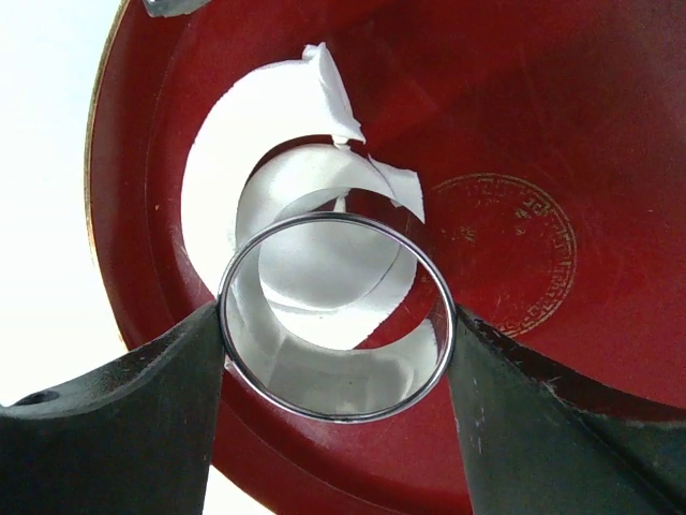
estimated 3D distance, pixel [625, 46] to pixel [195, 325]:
0.157 meters.
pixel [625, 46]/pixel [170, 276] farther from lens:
Pixel [170, 276].
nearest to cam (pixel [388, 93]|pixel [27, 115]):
Pixel [388, 93].
